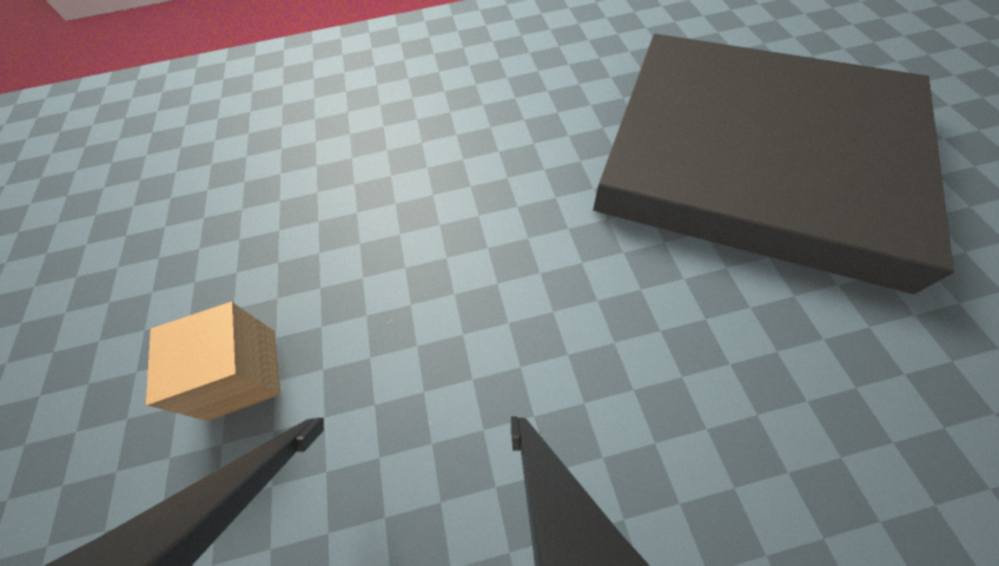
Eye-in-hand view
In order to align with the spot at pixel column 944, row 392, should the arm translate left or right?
right
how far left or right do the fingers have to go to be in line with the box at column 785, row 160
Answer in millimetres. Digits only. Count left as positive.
-164
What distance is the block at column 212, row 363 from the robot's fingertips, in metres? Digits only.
0.082
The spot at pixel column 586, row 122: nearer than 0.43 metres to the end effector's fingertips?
Yes
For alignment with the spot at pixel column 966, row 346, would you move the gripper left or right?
right
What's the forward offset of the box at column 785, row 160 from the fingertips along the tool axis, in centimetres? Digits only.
6.5
